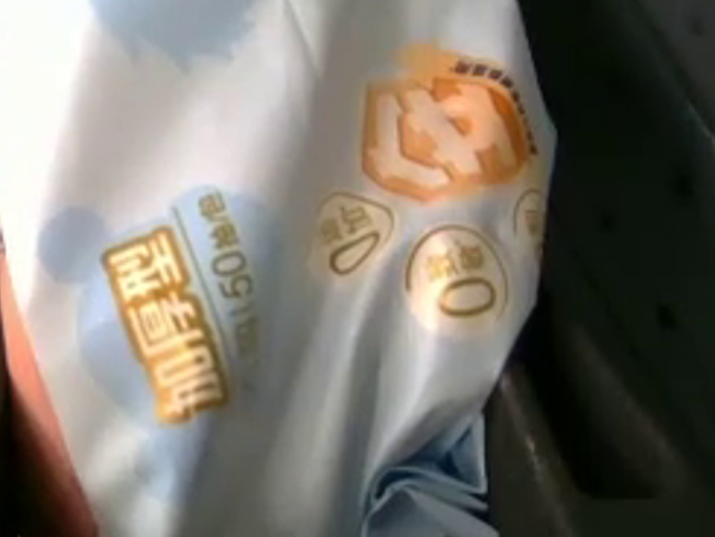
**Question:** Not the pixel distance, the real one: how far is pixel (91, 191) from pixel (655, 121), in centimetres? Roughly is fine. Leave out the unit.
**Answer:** 15

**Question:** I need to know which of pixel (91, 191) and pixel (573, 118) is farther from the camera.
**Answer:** pixel (573, 118)

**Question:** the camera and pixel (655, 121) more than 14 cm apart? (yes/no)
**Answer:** yes

